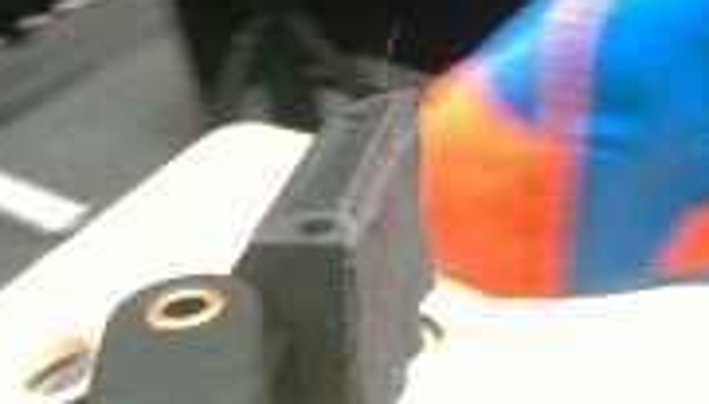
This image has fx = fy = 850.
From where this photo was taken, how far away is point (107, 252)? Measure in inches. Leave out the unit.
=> 24.3
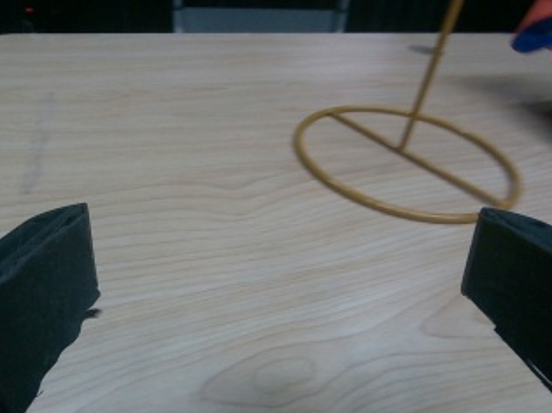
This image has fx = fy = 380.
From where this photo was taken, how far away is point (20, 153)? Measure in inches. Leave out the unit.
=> 9.4
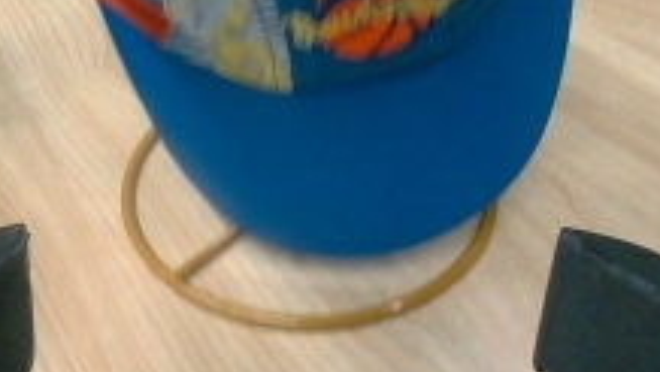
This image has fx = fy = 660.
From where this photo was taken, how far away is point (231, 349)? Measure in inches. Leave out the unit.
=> 9.0
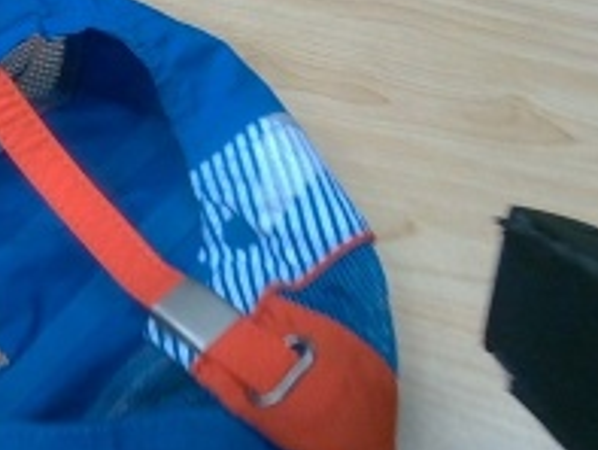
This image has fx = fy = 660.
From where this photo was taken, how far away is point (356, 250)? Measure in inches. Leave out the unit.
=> 7.3
